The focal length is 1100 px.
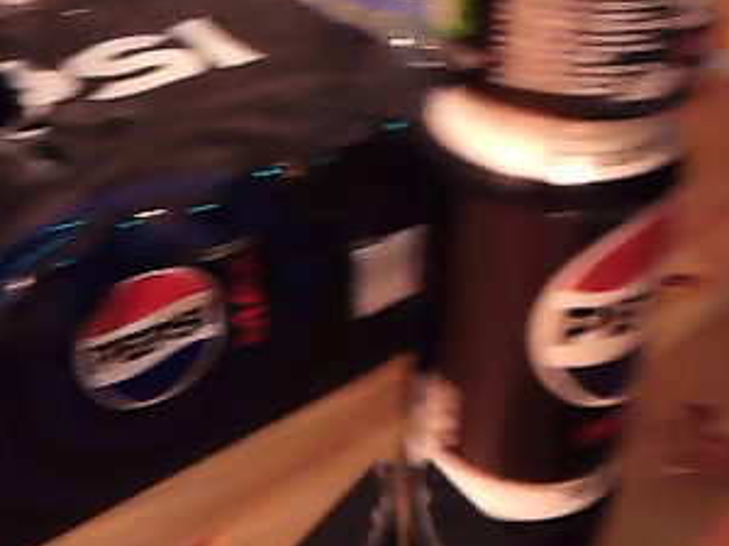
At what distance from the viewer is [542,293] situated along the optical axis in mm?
263

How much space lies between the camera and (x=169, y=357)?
16.95 inches

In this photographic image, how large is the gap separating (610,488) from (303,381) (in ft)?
0.637

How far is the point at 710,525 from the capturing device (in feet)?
1.478

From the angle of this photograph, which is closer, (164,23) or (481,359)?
(481,359)

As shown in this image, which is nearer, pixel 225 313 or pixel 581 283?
pixel 581 283

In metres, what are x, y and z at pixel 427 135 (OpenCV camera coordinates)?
(0.016, -0.034, 0.273)

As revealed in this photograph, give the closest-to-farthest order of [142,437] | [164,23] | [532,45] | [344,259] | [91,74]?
[532,45] < [142,437] < [344,259] < [91,74] < [164,23]

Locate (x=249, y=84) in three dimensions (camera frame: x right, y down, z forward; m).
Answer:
(-0.052, -0.087, 0.503)

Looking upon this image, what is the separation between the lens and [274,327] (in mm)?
462

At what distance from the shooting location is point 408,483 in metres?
0.126

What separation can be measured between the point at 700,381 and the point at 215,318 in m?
0.238

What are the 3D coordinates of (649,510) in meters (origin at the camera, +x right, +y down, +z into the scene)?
(0.117, 0.098, 0.456)

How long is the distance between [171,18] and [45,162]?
0.494 ft

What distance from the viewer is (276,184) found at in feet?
1.446

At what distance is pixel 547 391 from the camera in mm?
282

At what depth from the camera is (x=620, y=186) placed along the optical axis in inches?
9.81

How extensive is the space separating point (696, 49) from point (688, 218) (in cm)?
42.5

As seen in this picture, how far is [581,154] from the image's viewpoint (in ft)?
0.804

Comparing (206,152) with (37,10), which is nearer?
(206,152)

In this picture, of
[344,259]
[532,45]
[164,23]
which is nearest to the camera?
[532,45]

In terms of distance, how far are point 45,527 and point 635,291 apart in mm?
262
